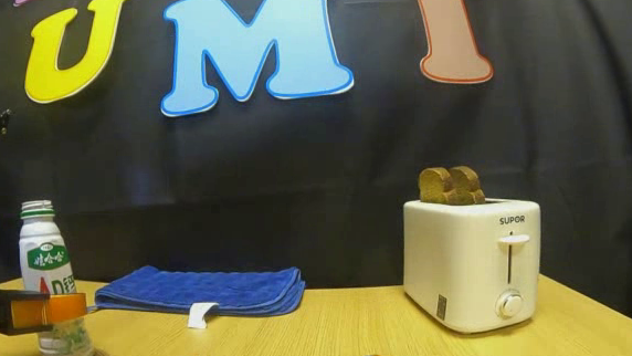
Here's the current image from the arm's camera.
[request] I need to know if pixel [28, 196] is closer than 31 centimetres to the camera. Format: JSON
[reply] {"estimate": false}
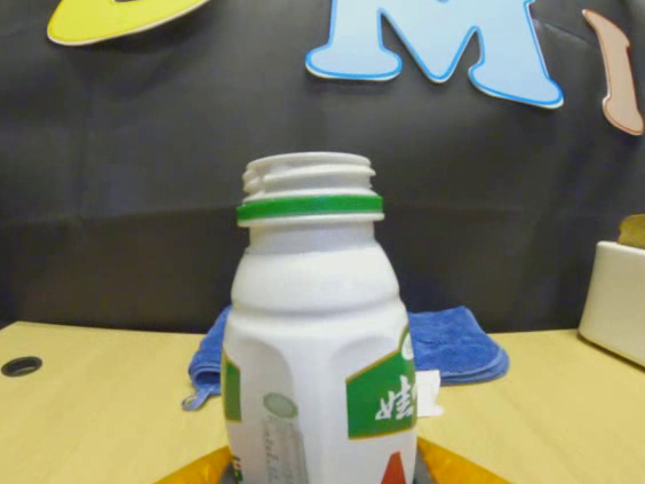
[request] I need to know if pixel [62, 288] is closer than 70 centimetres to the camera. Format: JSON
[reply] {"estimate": true}
